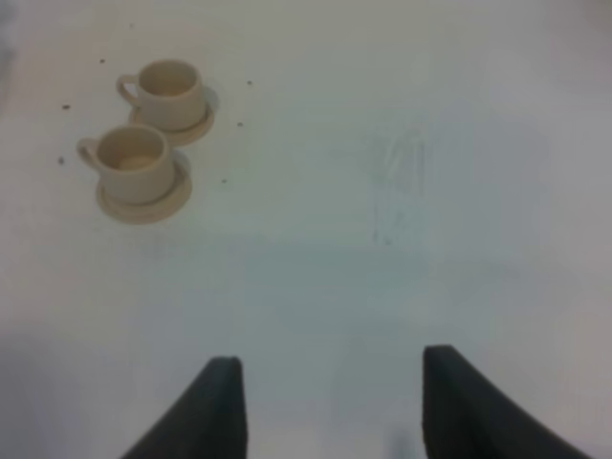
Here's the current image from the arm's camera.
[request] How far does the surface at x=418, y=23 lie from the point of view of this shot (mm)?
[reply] That's 648 millimeters.
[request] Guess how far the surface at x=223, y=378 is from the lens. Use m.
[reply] Approximately 0.106 meters.
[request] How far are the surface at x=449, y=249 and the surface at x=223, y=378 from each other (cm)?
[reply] Somewhere around 37.6 centimeters.
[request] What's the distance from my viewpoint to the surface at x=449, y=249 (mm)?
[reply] Approximately 459 millimeters.
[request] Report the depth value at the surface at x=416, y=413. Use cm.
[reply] Around 37.7 centimeters.
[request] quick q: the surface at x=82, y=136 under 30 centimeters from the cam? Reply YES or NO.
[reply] NO.
